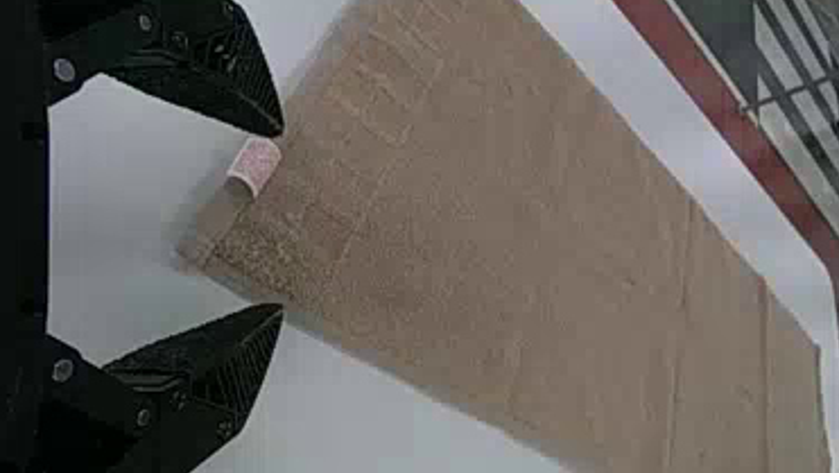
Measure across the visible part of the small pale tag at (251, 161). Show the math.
Real size: about 1.8 cm
Edges: (240, 154), (270, 174)
Size in the image = sqrt((270 - 240)^2 + (174 - 154)^2) = 36 px
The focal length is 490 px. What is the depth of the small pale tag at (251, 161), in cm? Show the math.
Distance = focal length * real size / size in the image = 490 * 1.8 / 36 = 24.5 cm
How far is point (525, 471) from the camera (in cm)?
34.8
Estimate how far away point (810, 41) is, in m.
5.497
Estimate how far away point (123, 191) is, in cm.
22.8
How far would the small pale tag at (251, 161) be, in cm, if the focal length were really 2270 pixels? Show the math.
Distance = focal length * real size / size in the image = 2270 * 1.8 / 36 = 113.5 cm
